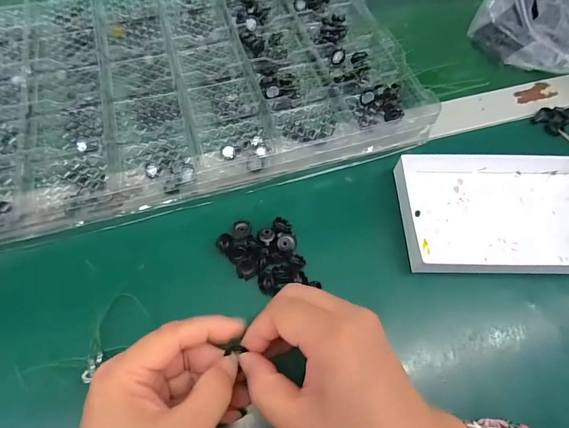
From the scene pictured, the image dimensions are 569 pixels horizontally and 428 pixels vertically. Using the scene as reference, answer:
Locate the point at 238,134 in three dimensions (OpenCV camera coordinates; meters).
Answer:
(-0.043, -0.074, 0.346)

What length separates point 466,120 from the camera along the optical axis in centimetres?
39.0

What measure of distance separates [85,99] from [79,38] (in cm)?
9.6

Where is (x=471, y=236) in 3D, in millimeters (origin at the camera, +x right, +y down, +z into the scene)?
(158, 18, 326)

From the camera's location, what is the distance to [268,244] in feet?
1.028

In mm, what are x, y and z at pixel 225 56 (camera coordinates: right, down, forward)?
(-65, -173, 402)

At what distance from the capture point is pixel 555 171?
357 mm

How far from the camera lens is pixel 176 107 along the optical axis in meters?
0.362

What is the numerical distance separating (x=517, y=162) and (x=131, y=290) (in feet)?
1.186

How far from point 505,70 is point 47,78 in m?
0.514

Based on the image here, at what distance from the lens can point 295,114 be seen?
35.7 cm

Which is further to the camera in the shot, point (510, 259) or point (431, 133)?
point (431, 133)

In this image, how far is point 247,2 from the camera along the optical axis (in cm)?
42.5

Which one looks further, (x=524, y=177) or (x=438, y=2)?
(x=438, y=2)

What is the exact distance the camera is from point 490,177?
348 mm

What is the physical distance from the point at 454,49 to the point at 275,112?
296mm

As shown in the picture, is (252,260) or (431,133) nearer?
(252,260)

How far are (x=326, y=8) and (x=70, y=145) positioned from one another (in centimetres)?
32.1

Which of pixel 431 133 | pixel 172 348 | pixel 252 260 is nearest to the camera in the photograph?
pixel 172 348

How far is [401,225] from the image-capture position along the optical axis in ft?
1.083

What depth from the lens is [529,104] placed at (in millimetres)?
396

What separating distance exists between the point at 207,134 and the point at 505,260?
276 mm

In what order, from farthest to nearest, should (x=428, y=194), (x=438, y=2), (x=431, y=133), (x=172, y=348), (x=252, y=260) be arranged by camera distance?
(x=438, y=2) → (x=431, y=133) → (x=428, y=194) → (x=252, y=260) → (x=172, y=348)
